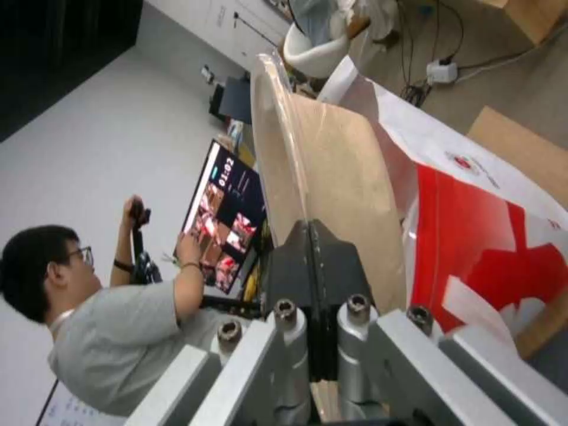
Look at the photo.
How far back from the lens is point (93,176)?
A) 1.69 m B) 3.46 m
B) 3.46 m
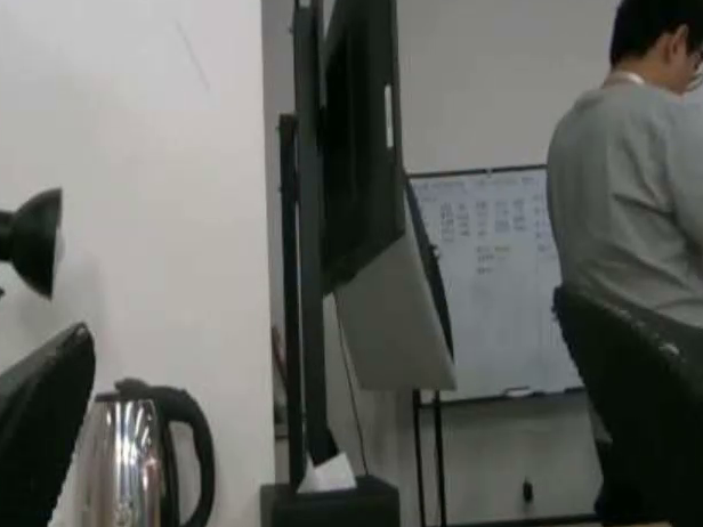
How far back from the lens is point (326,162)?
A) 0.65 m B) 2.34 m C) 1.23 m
C) 1.23 m
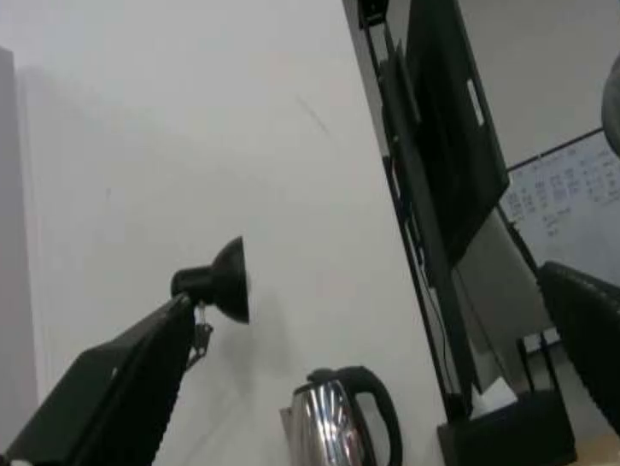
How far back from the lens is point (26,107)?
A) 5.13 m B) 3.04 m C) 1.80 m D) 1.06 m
D) 1.06 m
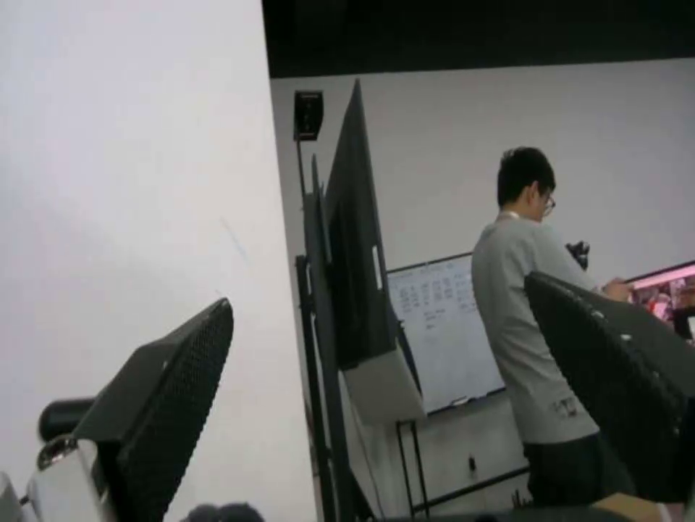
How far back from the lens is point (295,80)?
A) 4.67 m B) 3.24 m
B) 3.24 m
